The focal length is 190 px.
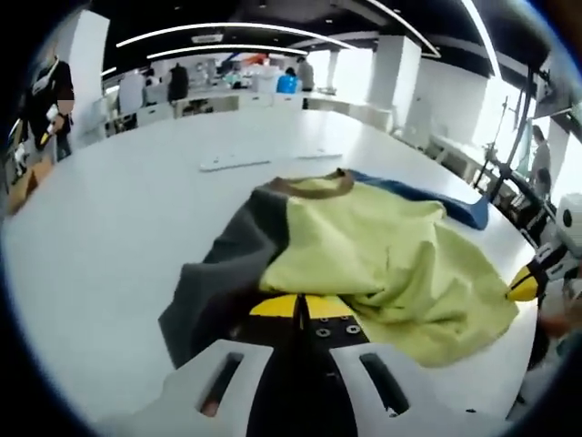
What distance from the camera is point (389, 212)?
0.818ft

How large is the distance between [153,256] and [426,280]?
0.849ft

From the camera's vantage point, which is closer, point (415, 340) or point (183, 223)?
point (415, 340)

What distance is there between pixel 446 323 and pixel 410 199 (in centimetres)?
21.7

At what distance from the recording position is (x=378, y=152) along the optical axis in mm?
484

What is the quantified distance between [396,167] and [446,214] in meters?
0.192

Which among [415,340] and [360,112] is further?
[360,112]

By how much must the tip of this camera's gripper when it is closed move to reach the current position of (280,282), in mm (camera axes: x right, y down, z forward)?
(-10, -4, 3)

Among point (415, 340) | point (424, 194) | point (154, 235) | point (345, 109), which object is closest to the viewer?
point (415, 340)

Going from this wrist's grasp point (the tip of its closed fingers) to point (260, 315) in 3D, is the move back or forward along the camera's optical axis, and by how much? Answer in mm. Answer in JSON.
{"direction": "back", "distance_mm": 37}

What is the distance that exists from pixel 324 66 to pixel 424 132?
3.483m

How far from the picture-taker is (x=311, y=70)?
134.00 inches

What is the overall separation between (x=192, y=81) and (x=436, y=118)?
6.490m

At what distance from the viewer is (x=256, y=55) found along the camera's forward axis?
14.369 feet

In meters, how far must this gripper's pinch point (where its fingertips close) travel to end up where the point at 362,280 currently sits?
0.050

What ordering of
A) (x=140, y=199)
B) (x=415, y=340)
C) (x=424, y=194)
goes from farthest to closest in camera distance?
(x=424, y=194), (x=140, y=199), (x=415, y=340)

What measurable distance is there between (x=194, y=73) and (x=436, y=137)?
19.937 ft

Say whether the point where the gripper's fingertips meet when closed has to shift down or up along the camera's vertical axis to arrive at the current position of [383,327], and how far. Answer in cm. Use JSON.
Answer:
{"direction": "down", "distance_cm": 4.0}

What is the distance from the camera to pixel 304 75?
3.375 meters

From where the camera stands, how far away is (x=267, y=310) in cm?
9.2

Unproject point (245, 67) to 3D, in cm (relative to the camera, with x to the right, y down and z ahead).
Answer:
(-166.8, -453.3, 451.5)

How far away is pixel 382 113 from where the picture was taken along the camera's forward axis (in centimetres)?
275.5

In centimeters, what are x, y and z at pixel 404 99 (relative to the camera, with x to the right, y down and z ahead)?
(217.7, -238.8, 304.5)

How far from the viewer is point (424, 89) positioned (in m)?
3.007

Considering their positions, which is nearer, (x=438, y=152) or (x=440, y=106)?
(x=438, y=152)

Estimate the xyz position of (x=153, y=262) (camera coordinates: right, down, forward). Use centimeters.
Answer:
(-14.9, 4.9, 15.1)

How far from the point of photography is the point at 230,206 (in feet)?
0.770
